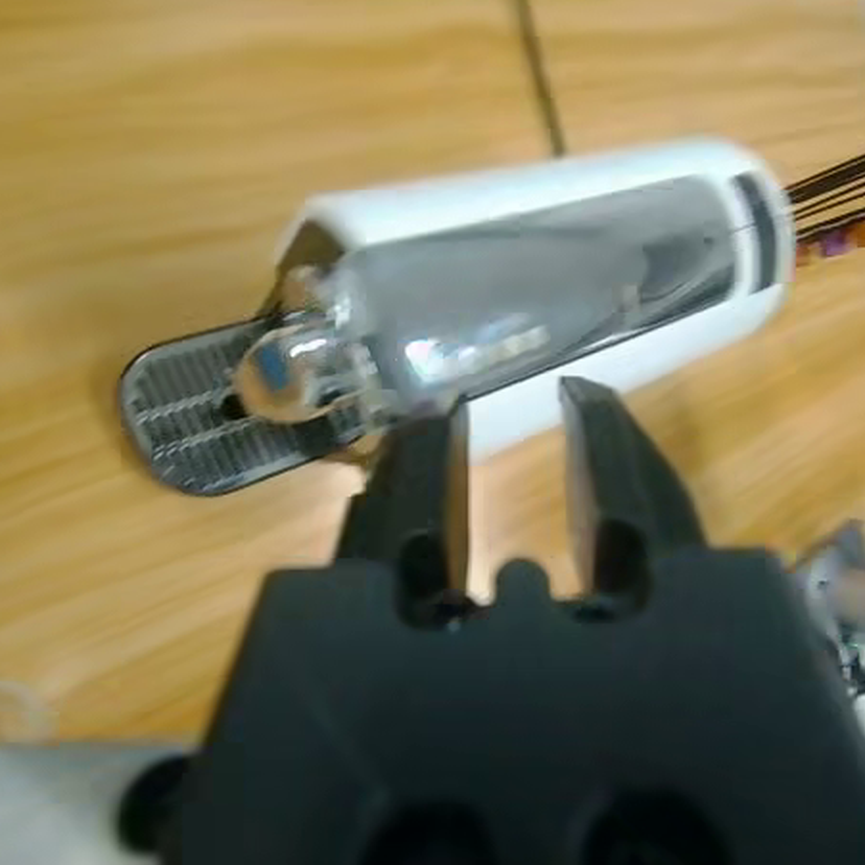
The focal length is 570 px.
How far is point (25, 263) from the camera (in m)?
0.280
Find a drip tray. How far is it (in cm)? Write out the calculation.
Position in the image: (188, 424)
Edge pixels: (206, 332), (263, 478)
Size in the image = sqrt((263 - 206)^2 + (478 - 332)^2) = 157 px
Physical size ≈ 8.3 cm
Depth = focal length * physical size / size in the image = 570 * 8.3 / 157 = 30.1 cm
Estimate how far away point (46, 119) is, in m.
0.284
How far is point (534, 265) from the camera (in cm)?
18.1
